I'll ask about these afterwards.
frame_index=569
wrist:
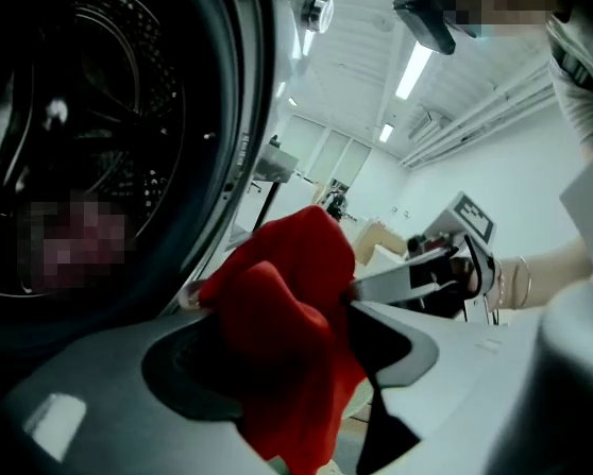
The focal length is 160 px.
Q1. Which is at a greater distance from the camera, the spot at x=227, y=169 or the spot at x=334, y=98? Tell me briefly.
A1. The spot at x=334, y=98.

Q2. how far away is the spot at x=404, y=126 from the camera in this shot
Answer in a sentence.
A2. It's roughly 2.70 meters from the lens.

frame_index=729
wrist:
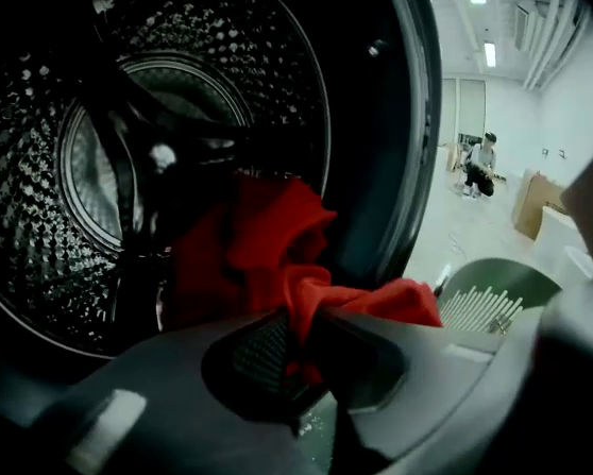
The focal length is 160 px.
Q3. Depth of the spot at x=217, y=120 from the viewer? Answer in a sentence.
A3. The camera is 0.34 meters from the spot at x=217, y=120.

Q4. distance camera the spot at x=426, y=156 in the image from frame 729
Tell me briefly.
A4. Estimated at 0.13 meters.

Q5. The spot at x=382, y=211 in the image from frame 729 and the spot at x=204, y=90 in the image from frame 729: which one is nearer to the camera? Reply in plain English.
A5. The spot at x=382, y=211 in the image from frame 729, I think.

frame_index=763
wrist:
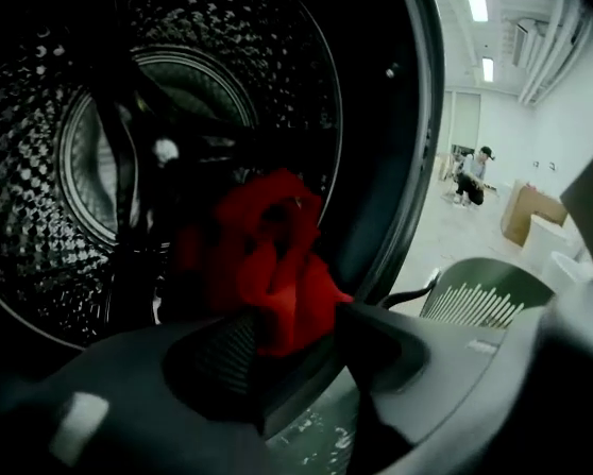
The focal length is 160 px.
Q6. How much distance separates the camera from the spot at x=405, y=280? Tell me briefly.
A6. Approximately 0.88 meters.

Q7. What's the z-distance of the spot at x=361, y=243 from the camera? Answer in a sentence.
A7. The spot at x=361, y=243 sits about 0.16 meters away.

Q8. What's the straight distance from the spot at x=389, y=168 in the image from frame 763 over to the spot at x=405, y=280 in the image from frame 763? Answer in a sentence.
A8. The distance is about 1.01 meters.

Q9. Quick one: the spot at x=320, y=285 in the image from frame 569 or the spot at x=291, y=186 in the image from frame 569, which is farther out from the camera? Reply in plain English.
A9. The spot at x=291, y=186 in the image from frame 569, I'd say.

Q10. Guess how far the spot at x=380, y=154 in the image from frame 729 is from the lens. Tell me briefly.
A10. Roughly 0.11 meters from the viewpoint.

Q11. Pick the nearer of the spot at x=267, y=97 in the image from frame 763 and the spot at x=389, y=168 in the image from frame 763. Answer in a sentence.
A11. The nearer one is the spot at x=389, y=168 in the image from frame 763.

